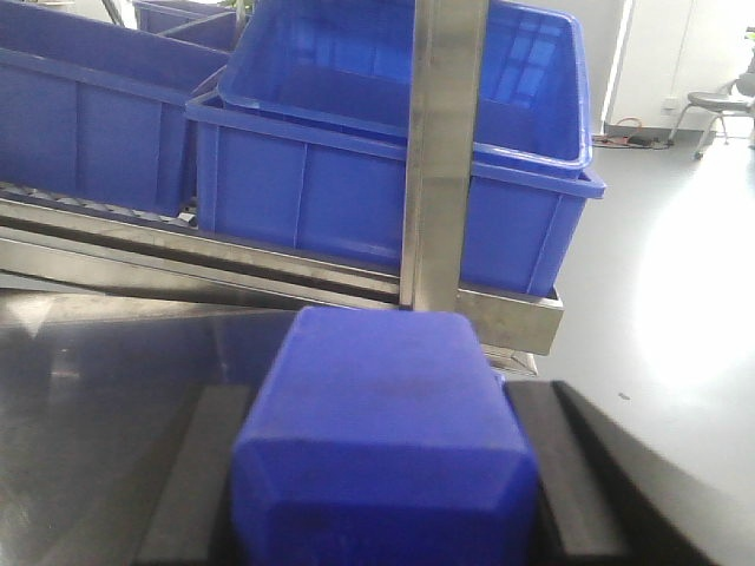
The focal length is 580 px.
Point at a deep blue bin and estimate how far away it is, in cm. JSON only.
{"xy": [383, 453], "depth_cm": 7.6}
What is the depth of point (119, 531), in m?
0.072
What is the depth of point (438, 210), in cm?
57.4
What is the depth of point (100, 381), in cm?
50.6
